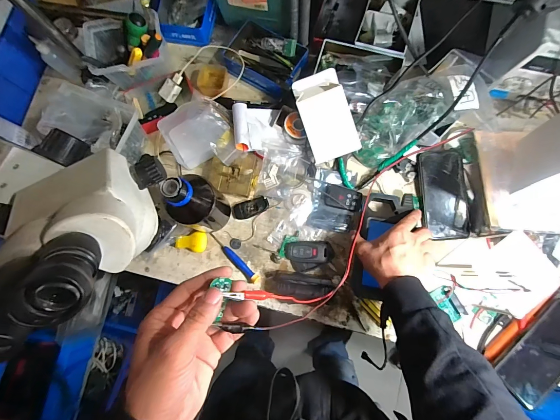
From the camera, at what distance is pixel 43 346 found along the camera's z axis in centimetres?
81.5

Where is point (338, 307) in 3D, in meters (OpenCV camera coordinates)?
(0.103, 0.172, 0.512)

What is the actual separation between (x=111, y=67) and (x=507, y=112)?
0.740m

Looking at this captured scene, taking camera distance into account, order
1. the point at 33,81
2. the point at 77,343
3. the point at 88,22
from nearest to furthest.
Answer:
the point at 88,22 < the point at 33,81 < the point at 77,343

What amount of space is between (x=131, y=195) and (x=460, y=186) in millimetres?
518

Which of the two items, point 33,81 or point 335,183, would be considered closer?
point 335,183

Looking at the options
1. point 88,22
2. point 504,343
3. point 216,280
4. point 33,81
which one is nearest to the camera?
point 216,280

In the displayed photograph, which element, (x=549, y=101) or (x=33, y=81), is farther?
(x=33, y=81)

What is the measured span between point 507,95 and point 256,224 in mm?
518

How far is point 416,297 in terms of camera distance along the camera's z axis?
370 mm

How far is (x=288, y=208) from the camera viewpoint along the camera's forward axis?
1.788 ft

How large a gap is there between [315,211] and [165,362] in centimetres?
37.4

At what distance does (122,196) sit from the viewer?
0.957ft

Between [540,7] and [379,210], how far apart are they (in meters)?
0.330

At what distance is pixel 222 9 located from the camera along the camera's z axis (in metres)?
0.568

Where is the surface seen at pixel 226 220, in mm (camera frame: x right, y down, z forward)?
(-99, 20, 539)

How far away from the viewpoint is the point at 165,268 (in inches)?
21.27

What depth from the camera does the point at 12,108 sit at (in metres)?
0.585

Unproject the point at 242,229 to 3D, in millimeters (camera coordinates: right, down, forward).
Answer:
(-70, 37, 543)

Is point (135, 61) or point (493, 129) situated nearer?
point (493, 129)

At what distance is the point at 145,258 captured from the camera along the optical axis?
1.777ft

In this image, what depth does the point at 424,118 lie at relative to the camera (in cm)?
48.6

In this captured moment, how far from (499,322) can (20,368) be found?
1130 mm
